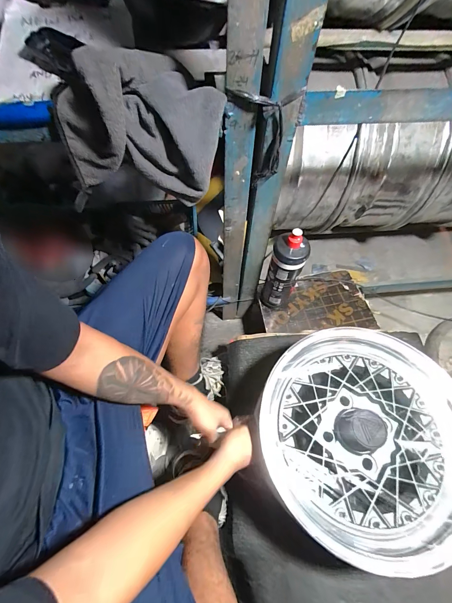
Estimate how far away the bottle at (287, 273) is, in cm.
69.4
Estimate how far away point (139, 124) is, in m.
0.338
